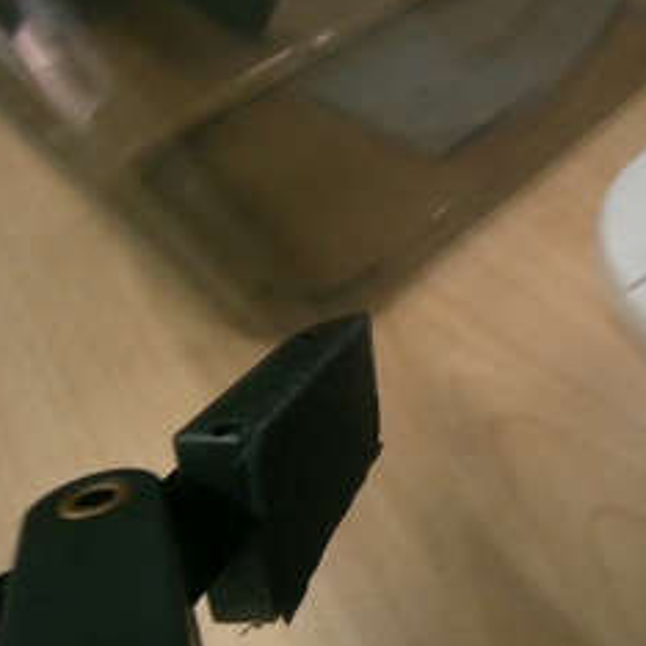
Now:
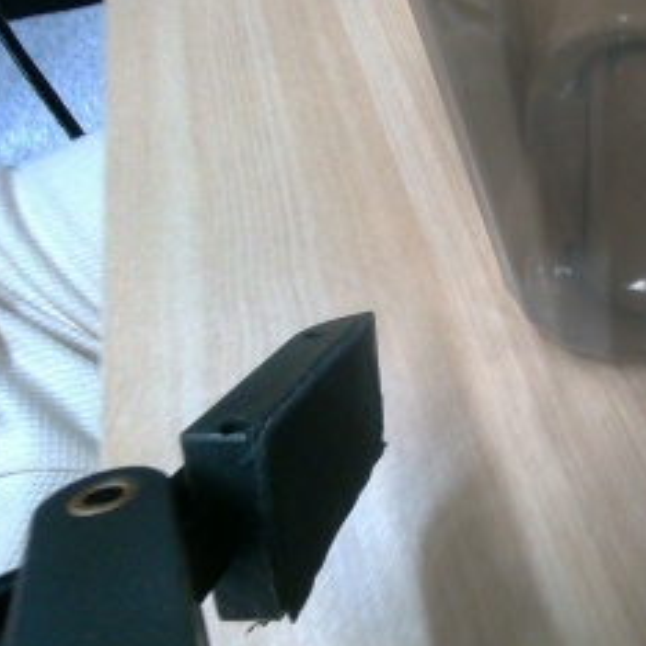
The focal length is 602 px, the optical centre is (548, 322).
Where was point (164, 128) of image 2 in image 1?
out of view
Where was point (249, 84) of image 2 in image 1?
out of view
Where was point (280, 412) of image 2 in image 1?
on the gripper
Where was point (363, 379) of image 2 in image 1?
on the gripper
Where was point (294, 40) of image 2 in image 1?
out of view
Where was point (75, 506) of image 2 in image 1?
on the gripper
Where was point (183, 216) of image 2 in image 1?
out of view
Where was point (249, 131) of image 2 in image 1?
out of view
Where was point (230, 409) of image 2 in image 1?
on the gripper
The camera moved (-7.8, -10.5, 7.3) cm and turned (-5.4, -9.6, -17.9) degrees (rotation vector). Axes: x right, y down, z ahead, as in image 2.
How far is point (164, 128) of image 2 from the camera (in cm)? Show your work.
Same point in image 1: out of view, so can't triangulate
Depth ≈ 18.2 cm
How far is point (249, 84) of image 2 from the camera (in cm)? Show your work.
Same point in image 1: out of view, so can't triangulate
Depth ≈ 19.2 cm
